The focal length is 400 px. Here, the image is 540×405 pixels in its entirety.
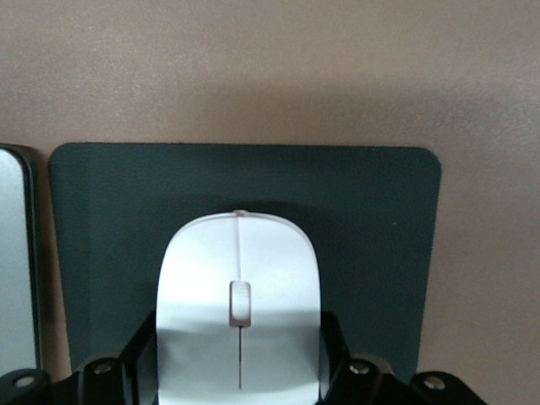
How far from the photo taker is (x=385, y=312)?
18.1cm

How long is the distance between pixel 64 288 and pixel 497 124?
0.645ft

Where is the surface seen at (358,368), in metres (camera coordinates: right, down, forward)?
(0.025, 0.048, 0.115)

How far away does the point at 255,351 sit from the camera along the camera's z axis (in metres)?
0.135

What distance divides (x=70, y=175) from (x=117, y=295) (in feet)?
0.182

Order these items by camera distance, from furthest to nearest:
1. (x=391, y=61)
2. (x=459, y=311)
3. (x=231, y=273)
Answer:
(x=459, y=311)
(x=391, y=61)
(x=231, y=273)

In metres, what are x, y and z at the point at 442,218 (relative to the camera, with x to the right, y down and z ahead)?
(0.074, 0.007, 0.171)

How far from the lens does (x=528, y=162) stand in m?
0.166

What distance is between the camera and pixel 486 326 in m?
0.185

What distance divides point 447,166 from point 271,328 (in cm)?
9.8

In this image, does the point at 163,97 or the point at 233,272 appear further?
the point at 163,97

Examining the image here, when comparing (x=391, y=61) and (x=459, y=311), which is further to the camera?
(x=459, y=311)

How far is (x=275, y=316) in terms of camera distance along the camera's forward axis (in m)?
0.135

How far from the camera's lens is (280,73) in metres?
0.154

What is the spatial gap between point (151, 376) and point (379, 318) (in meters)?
0.102

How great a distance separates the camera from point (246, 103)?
0.156m

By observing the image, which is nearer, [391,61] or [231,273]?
[231,273]

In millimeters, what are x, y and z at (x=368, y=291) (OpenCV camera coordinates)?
(44, 40, 178)

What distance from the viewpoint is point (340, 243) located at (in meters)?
0.172

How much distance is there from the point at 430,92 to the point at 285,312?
103 millimetres

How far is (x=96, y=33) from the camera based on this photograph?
14.8cm

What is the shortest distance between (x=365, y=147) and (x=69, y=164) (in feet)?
0.396

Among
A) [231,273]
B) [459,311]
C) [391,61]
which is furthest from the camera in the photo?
[459,311]
